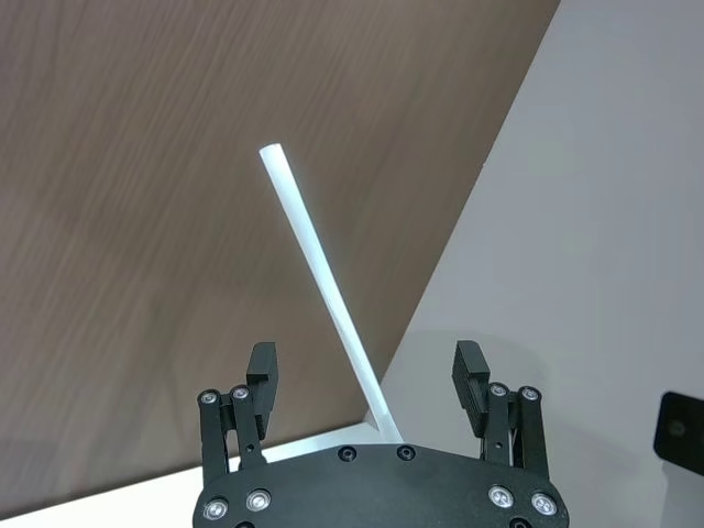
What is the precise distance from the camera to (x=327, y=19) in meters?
0.355

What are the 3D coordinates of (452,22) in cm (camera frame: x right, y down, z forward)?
(11.0, -26.1, 47.8)

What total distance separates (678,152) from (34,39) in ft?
1.930

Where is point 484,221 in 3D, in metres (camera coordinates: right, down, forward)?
(0.191, -0.052, 0.632)

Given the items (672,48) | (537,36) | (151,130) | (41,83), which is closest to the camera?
(41,83)

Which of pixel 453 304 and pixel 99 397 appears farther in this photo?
pixel 453 304

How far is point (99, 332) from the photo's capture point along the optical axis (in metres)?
0.304

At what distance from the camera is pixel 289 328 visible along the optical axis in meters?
0.475

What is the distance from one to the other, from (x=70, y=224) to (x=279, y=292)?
209mm

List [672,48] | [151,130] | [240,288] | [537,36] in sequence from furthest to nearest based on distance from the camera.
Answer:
1. [537,36]
2. [672,48]
3. [240,288]
4. [151,130]

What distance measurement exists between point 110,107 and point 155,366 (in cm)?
20.4

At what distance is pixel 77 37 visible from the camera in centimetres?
23.7

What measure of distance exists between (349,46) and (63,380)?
347mm

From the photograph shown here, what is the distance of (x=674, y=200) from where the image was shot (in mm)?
478

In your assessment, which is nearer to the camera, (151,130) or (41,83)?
(41,83)

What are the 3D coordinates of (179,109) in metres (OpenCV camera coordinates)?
(-0.119, -0.102, 0.296)

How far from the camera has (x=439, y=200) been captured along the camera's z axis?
1.995 ft

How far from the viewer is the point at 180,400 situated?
390mm

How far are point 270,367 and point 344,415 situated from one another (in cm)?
55.0

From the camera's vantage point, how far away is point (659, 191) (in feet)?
1.602

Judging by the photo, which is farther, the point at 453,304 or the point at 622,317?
the point at 453,304

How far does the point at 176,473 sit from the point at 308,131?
0.354 metres

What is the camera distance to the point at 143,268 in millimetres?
315
